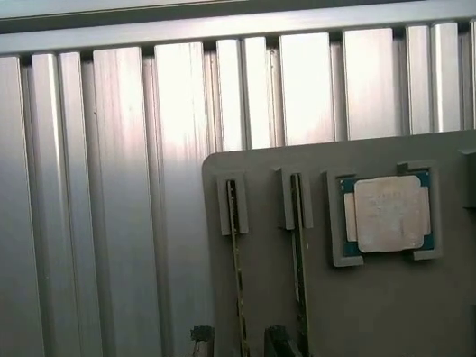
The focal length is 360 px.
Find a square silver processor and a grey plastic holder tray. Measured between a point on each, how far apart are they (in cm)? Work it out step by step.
Square silver processor: at (391, 215), depth ≈ 20.5 cm
Grey plastic holder tray: at (389, 310), depth ≈ 21.9 cm
Offset in the image plane ≈ 5.9 cm
Depth offset = 21.9 - 20.5 = 1.4 cm
Distance = sqrt(offset in the image plane^2 + depth offset^2) = sqrt(5.9^2 + 1.4^2) = 6.1 cm
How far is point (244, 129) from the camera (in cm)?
22.6
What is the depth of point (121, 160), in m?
0.229
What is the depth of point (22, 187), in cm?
23.1
